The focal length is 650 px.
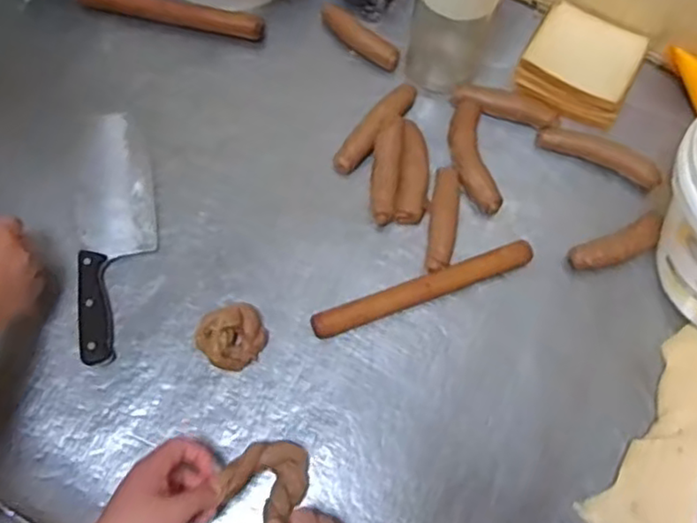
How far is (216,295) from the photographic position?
26.82 inches

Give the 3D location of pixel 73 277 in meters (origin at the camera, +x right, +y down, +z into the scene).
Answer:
(-0.283, 0.017, 0.675)

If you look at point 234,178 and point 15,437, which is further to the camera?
point 234,178

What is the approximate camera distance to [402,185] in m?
0.721

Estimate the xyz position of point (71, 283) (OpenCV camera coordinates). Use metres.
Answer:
(-0.285, 0.022, 0.674)

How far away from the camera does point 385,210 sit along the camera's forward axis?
0.716 metres

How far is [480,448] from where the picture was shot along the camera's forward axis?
63.2 centimetres

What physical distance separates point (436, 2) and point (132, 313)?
1.479 feet

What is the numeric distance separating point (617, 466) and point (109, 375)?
1.646ft

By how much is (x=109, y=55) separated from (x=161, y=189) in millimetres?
214

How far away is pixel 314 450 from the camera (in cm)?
62.8

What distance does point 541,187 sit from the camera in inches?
29.29

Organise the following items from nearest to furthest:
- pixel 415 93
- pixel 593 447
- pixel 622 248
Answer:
pixel 593 447 < pixel 622 248 < pixel 415 93

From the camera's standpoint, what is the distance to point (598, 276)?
0.692m

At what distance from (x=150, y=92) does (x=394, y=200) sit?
1.093 feet

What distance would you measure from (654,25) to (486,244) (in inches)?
13.46

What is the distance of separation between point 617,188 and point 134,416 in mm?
574

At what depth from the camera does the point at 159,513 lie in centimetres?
51.1

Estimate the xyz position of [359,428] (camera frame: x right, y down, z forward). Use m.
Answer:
(0.010, 0.163, 0.638)

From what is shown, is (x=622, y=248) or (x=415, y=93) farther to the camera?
(x=415, y=93)

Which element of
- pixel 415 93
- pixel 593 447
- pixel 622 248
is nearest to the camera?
pixel 593 447

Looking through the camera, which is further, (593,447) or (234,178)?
(234,178)

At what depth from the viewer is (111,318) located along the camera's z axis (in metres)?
0.668
